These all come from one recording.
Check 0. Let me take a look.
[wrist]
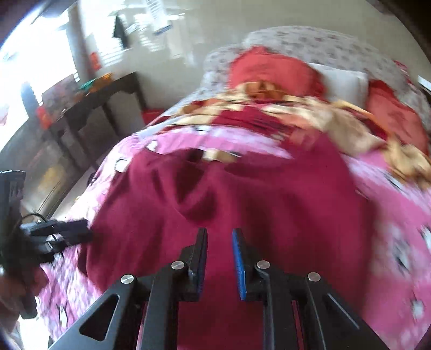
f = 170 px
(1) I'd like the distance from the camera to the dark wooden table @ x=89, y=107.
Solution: 929 mm
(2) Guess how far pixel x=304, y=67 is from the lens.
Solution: 389 mm
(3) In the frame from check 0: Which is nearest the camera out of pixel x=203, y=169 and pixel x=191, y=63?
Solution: pixel x=203, y=169
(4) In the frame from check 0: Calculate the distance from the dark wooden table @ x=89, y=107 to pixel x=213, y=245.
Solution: 1488 mm
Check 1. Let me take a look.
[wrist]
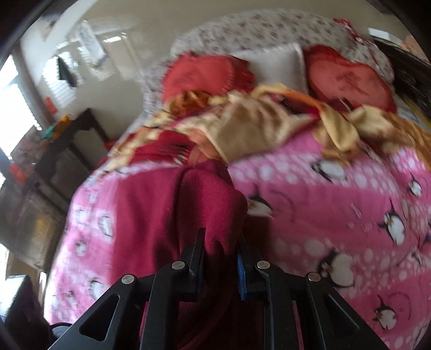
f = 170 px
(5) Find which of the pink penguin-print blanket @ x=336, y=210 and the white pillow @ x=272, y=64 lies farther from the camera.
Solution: the white pillow
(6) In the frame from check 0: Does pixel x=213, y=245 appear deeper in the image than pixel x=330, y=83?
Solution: no
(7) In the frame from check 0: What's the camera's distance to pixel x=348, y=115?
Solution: 236 mm
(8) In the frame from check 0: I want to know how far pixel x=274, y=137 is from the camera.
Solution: 260 mm
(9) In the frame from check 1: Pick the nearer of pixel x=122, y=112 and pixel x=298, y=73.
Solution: pixel x=298, y=73
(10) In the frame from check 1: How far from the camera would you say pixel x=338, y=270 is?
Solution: 112 mm
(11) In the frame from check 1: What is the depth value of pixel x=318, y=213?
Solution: 155 mm
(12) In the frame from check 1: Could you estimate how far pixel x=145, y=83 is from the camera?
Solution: 675 mm
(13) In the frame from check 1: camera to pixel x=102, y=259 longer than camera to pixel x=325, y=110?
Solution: yes
